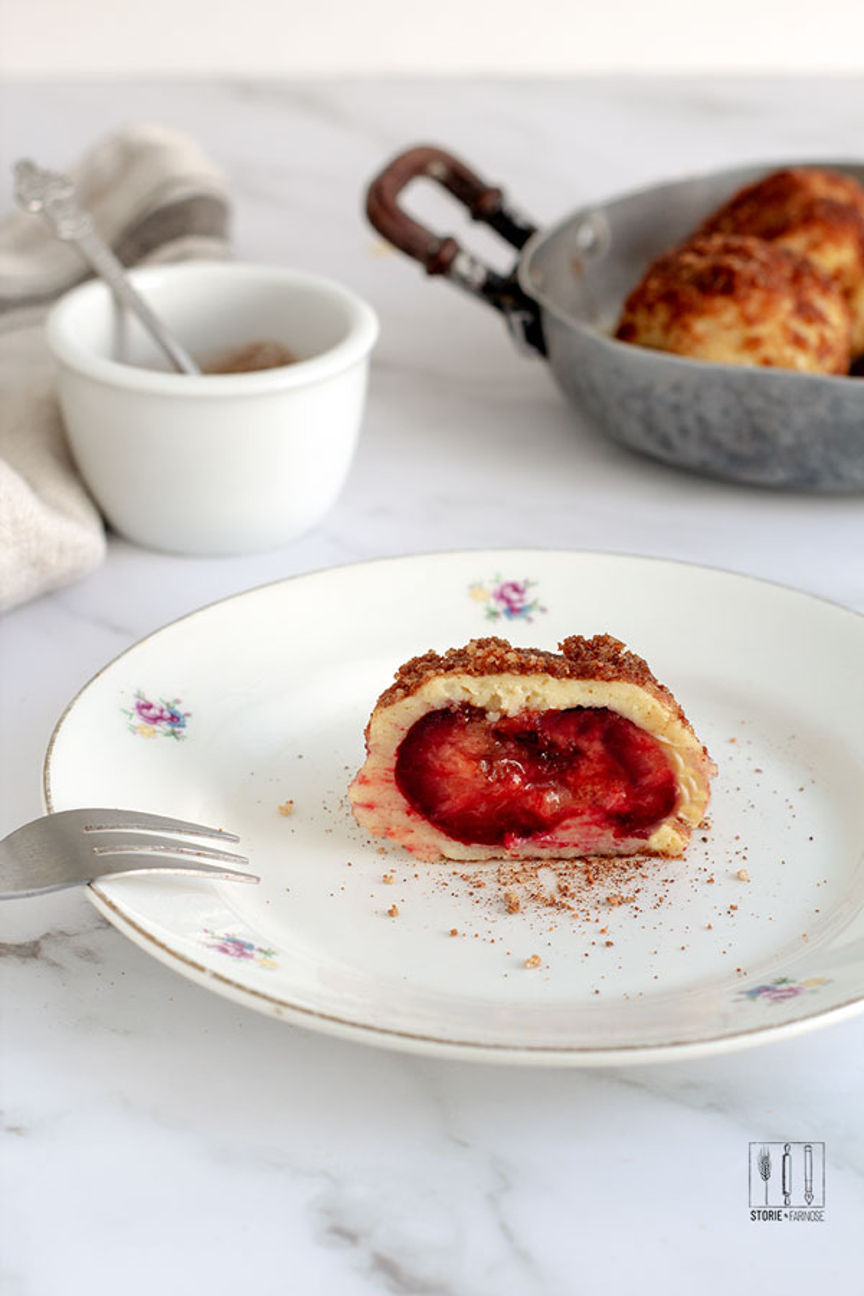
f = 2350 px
How far into the scene is the fork tine located at [157, 847], counting from the camera? (in mm)
Answer:
500 mm
Pick the nearer of the surface at [326, 1105] and the white ceramic bowl located at [215, 421].
Answer:
the surface at [326, 1105]
Is the small spoon in bowl located at [91, 248] nearer than 400 mm to the camera or not? Reply YES or NO.
Answer:
NO
At what distance from the camera does the surface at [68, 330] appear? (in mm)
Answer:
652 mm
How far off is the pan handle located at [448, 245] from whoever took this picture? (in mm)
Answer:
692 mm
How far back from the lens is the surface at [657, 372]? (in mm)
Answer:
659 mm
Can you tell how far the surface at [634, 919] is from the camera? (in mm)
Answer:
515 mm
